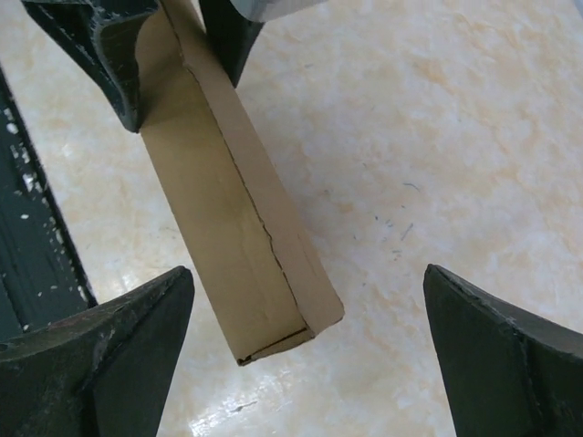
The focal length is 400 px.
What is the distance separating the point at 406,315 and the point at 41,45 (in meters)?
0.500

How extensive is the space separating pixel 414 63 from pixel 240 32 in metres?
0.319

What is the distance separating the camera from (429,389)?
0.422 m

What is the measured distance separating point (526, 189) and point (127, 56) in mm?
467

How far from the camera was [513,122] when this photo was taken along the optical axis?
1.582 feet

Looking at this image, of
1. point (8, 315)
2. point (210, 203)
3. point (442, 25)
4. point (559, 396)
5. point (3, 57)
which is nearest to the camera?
point (559, 396)

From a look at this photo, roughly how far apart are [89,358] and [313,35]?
1.547 feet

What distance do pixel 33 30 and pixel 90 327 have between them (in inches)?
19.24

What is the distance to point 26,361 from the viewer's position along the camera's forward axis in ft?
0.222

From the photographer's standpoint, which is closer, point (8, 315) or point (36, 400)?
point (36, 400)

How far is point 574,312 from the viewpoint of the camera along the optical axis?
1.475 ft

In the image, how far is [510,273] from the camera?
1.477 feet

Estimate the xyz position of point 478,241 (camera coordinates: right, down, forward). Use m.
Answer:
(0.222, 0.027, 0.453)

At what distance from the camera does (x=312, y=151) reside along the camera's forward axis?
1.487ft

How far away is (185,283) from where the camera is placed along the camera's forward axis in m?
0.143

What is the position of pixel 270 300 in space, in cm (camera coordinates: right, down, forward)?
(-1.0, 3.9, 18.9)

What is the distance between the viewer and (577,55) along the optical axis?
50.7cm

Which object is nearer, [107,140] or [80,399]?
[80,399]

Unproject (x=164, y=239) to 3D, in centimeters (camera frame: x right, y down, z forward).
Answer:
(-13.3, 2.2, 42.5)

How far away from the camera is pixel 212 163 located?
0.208m

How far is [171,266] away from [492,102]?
1.419 ft

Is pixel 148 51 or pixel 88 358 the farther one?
pixel 148 51

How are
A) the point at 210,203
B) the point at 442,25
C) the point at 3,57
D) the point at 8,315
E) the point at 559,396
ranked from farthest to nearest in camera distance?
1. the point at 442,25
2. the point at 3,57
3. the point at 8,315
4. the point at 210,203
5. the point at 559,396
